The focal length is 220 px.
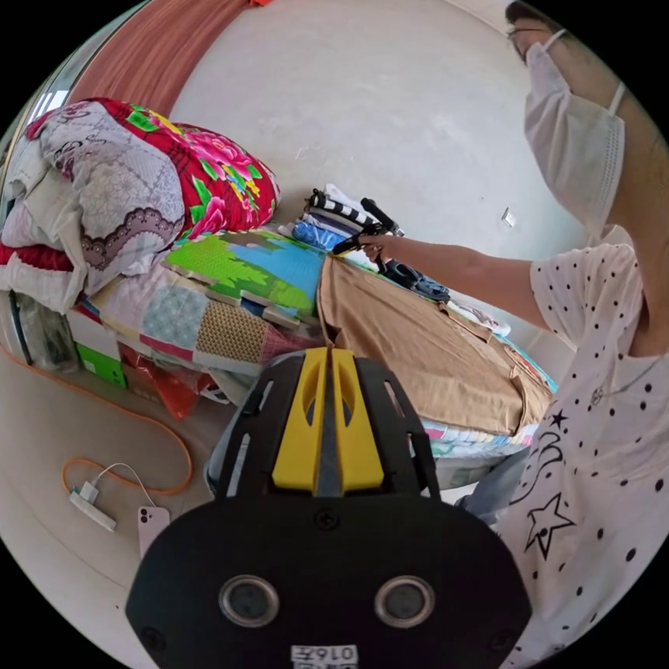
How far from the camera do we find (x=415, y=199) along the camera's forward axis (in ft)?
3.80

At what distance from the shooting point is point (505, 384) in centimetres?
44.4

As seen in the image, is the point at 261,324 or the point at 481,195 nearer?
the point at 261,324

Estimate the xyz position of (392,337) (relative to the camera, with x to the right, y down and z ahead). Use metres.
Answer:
(0.106, 0.004, 0.395)

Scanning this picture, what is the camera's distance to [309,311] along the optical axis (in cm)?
34.4

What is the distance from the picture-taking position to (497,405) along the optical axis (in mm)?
393

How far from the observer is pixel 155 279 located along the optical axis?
0.26 meters

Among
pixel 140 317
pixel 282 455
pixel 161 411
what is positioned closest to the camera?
pixel 282 455

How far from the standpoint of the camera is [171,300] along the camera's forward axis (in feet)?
0.84

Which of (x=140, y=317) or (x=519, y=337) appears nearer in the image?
(x=140, y=317)

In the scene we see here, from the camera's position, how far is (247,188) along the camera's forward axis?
25.79 inches

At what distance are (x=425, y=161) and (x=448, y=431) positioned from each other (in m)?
1.44

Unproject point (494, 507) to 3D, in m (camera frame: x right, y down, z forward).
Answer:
(0.466, 0.487, 0.398)

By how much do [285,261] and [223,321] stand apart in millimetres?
295

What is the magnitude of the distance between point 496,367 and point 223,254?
28.29 inches

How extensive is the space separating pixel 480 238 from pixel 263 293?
5.284 ft

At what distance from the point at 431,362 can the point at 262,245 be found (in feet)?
1.66

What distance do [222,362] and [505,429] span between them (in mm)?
610

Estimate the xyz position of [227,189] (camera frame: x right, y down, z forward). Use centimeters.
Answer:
(-27.2, -37.7, 45.8)

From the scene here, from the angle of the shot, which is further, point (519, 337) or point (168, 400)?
point (519, 337)

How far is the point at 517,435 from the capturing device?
423 millimetres

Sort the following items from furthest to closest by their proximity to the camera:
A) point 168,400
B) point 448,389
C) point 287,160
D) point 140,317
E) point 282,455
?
1. point 287,160
2. point 168,400
3. point 448,389
4. point 140,317
5. point 282,455

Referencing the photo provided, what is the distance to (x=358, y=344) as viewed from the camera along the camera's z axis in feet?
1.13
